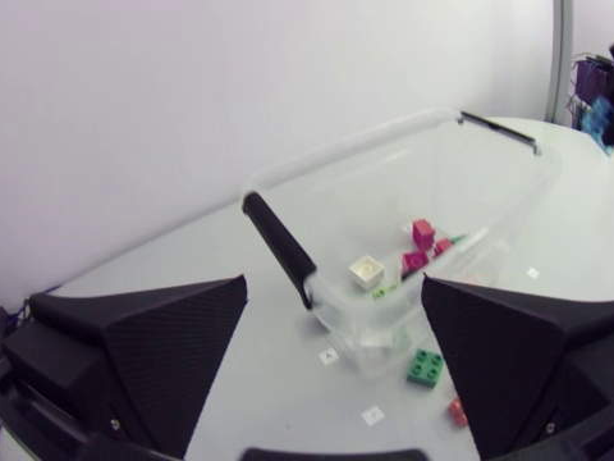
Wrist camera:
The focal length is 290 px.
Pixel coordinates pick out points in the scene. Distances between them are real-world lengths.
Euclidean point <108, 72>–point <289, 337>: 19 in
Euclidean point <242, 179>–point <439, 138>: 15 in
Euclidean point <559, 150>–point <252, 182>: 30 in
viewer distance to point <252, 182>: 10 in
point <439, 138> distance to camera: 13 in
